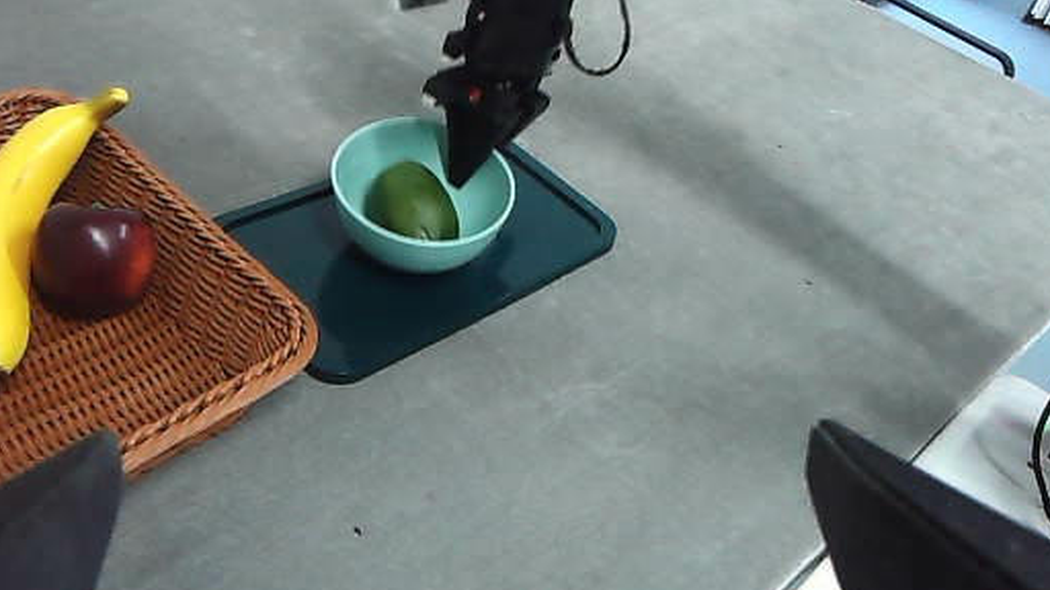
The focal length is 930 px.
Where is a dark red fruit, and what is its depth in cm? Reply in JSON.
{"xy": [95, 257], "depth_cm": 50.2}
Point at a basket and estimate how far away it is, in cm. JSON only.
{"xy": [189, 349], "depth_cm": 53.4}
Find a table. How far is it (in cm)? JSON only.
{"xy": [618, 412], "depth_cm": 56.3}
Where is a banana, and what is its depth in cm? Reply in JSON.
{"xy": [13, 228], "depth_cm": 52.4}
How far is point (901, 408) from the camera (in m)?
0.608
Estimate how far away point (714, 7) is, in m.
1.046
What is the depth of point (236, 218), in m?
0.636
